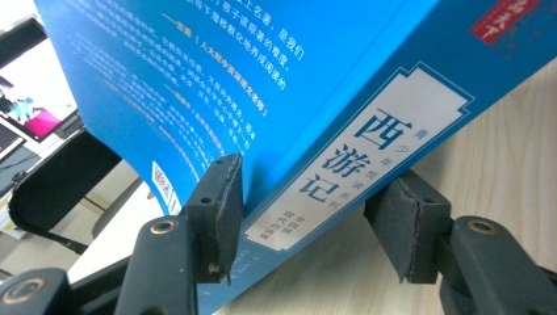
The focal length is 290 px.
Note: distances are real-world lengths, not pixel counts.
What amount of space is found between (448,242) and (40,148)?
6.272 feet

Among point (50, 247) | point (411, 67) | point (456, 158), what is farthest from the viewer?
point (50, 247)

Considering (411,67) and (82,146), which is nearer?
(411,67)

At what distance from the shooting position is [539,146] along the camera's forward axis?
0.160 m

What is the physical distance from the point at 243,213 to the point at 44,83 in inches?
73.01

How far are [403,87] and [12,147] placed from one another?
1.926 m

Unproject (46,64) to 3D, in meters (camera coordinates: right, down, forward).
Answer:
(-1.199, -0.479, 1.459)

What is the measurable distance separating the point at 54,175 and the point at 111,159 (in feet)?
0.563

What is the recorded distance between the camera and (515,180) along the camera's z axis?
6.08 inches

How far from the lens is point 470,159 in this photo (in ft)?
0.586

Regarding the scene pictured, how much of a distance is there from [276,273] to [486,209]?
0.137 metres

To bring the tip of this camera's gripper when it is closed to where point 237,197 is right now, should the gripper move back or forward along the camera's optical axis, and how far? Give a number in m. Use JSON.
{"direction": "back", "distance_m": 0.022}

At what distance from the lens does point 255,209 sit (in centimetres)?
9.3

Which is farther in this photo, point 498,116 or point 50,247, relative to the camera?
point 50,247

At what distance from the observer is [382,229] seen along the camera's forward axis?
0.291 feet

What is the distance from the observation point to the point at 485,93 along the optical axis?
0.072 meters

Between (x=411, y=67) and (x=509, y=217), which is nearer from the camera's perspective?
(x=411, y=67)

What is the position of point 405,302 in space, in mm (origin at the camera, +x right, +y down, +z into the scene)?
(64, 74, 144)

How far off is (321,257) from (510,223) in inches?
4.19

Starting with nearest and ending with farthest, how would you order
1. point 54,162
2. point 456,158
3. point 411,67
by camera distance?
point 411,67 < point 456,158 < point 54,162

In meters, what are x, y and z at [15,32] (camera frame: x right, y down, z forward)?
(-1.286, -0.613, 1.384)

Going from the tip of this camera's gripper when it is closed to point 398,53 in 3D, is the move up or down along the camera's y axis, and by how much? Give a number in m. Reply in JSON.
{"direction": "up", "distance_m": 0.028}

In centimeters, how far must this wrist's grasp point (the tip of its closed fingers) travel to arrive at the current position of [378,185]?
3.8

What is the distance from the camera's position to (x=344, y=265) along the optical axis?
0.582ft

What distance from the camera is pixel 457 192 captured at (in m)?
0.169

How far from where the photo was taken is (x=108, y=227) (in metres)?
0.469

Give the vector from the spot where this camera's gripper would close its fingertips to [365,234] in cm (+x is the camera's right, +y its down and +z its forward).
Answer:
(4.7, 4.2, 7.1)
